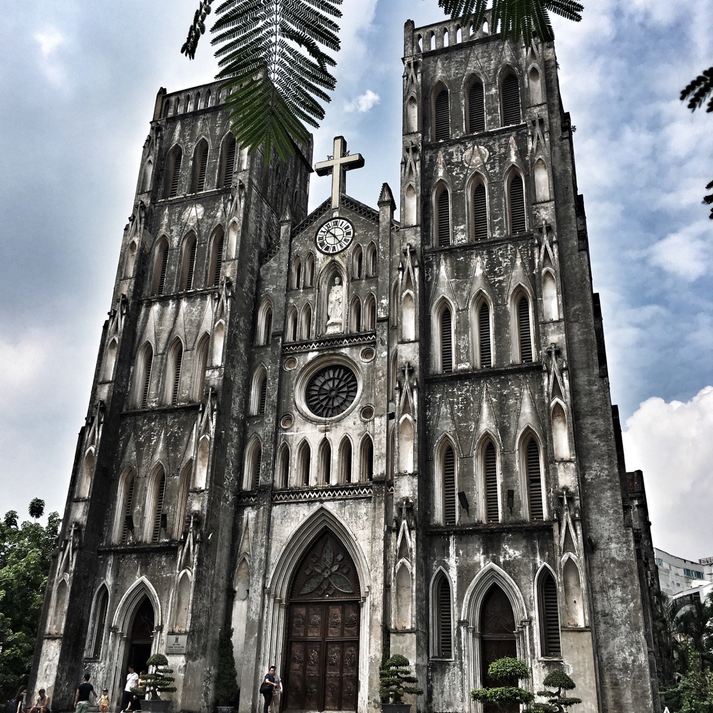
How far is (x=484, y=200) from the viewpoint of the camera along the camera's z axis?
2345 centimetres

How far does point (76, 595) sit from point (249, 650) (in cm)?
505

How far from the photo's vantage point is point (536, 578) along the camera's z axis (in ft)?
60.0

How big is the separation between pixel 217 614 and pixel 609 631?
32.0 feet

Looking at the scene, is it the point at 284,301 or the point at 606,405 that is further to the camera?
the point at 284,301

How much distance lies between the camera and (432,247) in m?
23.2

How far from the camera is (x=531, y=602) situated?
18.2 m

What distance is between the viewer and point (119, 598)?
70.6 ft

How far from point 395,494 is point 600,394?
5684mm

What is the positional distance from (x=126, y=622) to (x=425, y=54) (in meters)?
19.7

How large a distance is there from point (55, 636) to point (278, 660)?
19.2 feet

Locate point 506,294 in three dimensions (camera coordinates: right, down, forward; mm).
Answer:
(4080, -1694, 21750)

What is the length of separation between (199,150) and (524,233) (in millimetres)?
12282

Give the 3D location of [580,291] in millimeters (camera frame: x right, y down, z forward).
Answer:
(5993, -1749, 21312)

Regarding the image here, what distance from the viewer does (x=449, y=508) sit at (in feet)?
66.0

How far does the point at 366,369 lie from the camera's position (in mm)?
22781

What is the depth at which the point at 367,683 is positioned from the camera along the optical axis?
18672 millimetres

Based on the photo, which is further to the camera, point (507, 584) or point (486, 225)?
point (486, 225)

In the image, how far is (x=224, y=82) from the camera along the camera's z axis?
2830 millimetres

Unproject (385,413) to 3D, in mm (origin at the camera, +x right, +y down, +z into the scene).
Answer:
(791, 1529, 21562)
